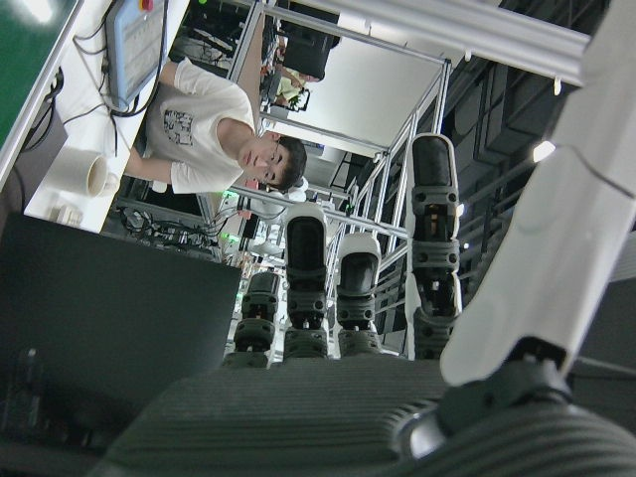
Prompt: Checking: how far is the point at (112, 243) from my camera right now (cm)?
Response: 60.4 centimetres.

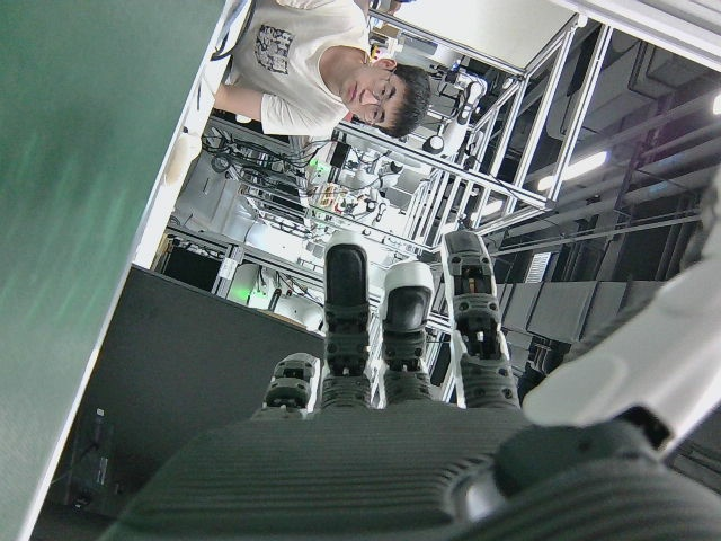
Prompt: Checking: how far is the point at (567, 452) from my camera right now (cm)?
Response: 7.3 centimetres.

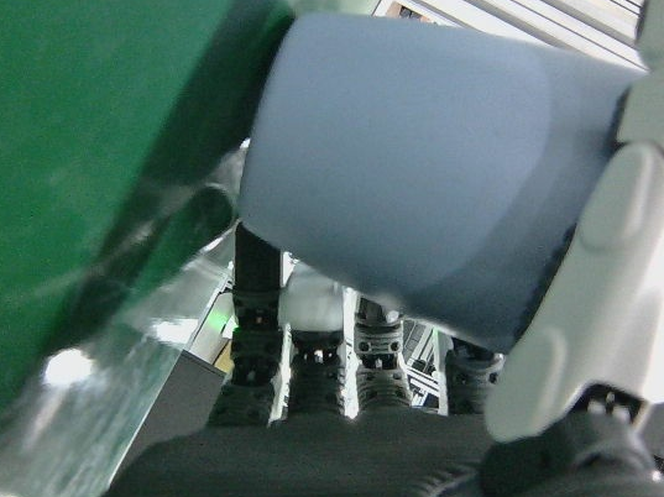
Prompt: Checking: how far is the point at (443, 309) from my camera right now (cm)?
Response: 11.6 centimetres.

